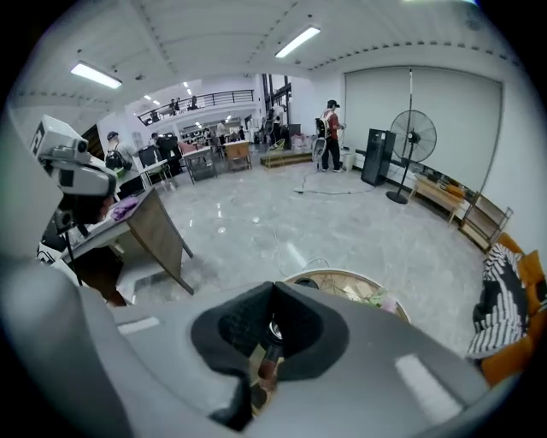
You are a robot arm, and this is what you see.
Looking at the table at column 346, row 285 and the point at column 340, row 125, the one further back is the point at column 340, row 125.
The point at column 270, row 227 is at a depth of 4.8ft.
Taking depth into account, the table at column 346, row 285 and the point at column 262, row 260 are 2.6ft apart.
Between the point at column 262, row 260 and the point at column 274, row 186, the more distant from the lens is the point at column 274, row 186.
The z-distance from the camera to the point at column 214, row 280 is 3.2ft.
